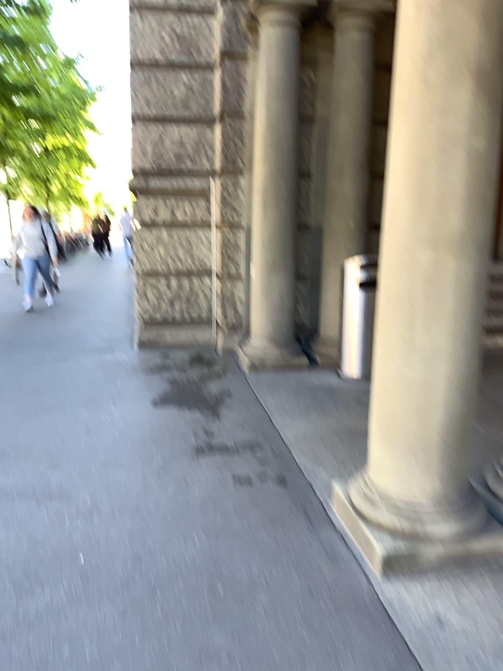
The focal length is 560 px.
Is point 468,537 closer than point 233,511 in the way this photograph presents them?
Yes

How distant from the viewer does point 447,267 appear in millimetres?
2074

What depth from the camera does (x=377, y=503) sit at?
2.34m

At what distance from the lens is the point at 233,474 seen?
3102 mm

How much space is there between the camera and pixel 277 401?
14.3ft

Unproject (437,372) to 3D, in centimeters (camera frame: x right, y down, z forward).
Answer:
(71, 15, 214)

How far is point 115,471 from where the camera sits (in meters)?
3.13

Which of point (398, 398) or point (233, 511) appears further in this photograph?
point (233, 511)

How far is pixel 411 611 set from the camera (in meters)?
2.02

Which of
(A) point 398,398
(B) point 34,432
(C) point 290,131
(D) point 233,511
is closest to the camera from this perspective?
(A) point 398,398

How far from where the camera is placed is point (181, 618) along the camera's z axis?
6.50 ft

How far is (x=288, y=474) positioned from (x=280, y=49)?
3531 mm

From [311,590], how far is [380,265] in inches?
50.4

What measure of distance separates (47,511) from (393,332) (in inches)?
72.2

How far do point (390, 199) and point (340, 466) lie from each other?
163 cm

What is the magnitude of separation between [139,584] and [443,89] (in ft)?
7.04

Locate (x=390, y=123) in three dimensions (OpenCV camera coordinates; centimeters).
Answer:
(52, -79, 212)

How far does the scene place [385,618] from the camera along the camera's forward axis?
78.1 inches

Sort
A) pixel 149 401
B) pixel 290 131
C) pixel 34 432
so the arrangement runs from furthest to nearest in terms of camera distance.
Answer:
pixel 290 131 > pixel 149 401 > pixel 34 432

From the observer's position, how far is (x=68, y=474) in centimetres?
309

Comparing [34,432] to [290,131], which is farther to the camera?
[290,131]

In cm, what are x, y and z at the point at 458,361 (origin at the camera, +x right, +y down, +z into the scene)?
(79, 11, 215)

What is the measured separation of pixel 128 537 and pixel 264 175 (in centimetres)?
337
